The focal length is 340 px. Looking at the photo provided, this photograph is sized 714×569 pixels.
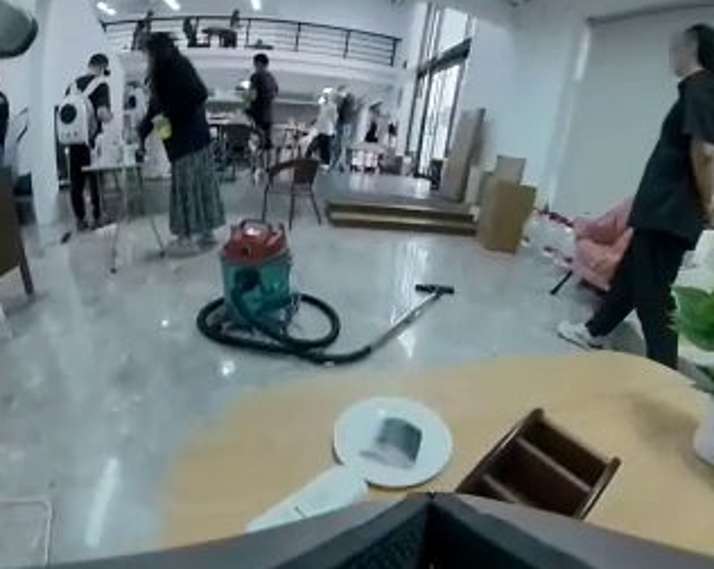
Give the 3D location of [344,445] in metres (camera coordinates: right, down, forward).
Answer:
(-0.021, 0.198, 0.397)

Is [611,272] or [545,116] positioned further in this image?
[545,116]

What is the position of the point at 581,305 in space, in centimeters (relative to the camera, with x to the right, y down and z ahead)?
(162.9, 12.9, 213.9)

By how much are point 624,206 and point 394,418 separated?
2.72 metres

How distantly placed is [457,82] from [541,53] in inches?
82.99

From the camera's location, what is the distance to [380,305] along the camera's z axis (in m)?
1.91

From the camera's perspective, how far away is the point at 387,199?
428.0 cm

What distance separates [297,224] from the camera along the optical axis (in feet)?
11.55

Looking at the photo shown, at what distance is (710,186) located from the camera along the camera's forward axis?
32.80 inches

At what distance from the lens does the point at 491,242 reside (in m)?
3.31

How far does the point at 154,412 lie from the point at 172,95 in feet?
6.56

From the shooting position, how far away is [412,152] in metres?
5.76

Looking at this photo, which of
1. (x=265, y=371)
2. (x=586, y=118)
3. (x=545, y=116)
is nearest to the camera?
(x=265, y=371)

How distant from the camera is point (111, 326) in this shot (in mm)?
1549

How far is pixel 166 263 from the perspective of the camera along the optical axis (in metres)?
2.33

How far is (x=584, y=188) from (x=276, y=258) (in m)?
2.91

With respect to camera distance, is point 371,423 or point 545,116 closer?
point 371,423

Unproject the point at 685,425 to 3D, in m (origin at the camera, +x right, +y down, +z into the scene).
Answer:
(0.586, 0.248, 0.404)

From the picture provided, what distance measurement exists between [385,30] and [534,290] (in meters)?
5.25

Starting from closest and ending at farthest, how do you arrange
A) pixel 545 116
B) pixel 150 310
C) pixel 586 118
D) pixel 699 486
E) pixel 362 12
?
pixel 699 486, pixel 150 310, pixel 586 118, pixel 545 116, pixel 362 12

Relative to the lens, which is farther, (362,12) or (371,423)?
(362,12)

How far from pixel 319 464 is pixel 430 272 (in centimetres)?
223.9

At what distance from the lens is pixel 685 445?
362 millimetres
